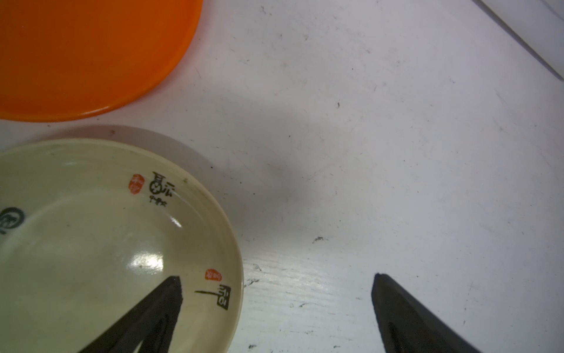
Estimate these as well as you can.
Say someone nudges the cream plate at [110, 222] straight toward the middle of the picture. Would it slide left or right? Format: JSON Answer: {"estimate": "right"}
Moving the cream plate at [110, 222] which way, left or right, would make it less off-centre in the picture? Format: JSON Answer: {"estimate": "right"}
